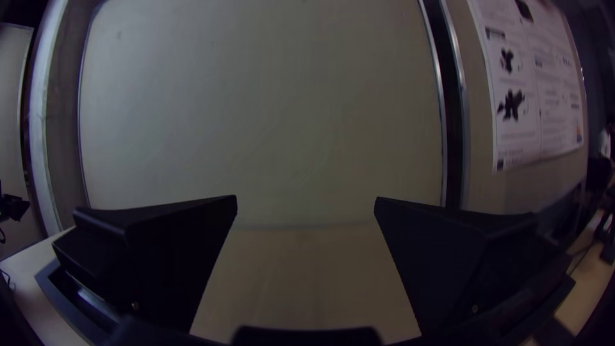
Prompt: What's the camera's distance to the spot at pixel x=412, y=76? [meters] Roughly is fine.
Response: 0.55 meters

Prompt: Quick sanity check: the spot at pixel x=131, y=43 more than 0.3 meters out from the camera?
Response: yes

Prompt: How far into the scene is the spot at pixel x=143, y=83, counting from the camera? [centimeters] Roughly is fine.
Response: 60 centimeters

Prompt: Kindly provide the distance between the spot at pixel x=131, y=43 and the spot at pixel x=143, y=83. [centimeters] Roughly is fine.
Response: 23 centimeters

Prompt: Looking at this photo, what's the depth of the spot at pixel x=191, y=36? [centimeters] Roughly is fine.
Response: 58 centimeters

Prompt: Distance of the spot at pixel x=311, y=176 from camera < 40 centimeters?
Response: no

